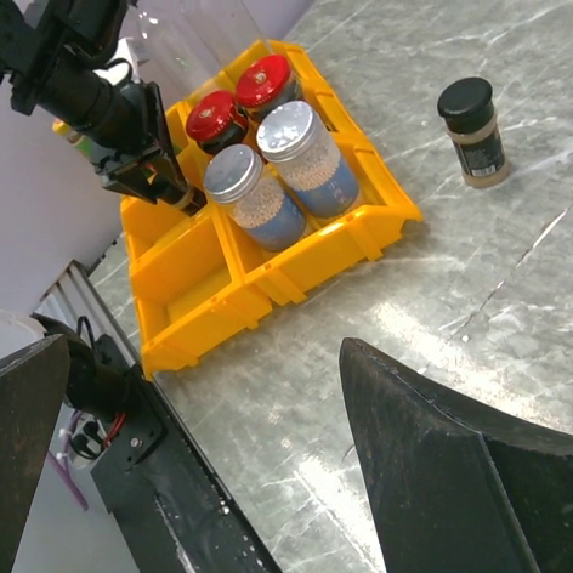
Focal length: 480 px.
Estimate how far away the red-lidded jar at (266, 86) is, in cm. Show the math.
Physical size ≈ 6.5 cm
Edge pixels: (237, 102), (294, 72)
Size in the image = √((294 − 237)² + (102 − 72)²) = 64 px
Depth = focal length × physical size ÷ size in the image = 480 × 6.5 ÷ 64 = 48.8 cm
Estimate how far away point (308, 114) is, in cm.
41.3
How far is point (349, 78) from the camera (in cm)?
62.8
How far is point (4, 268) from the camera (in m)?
0.77
